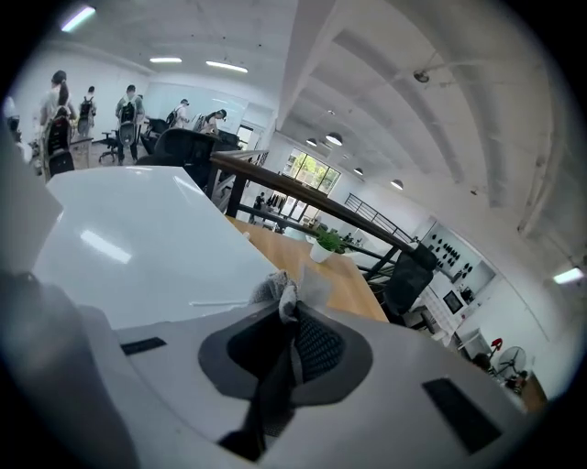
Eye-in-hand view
Locate the small grey cloth with one point. Don't guess: give "can't see it" if it isn't shown.

column 273, row 288

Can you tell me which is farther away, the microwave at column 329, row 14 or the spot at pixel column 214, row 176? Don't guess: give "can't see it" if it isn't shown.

can't see it

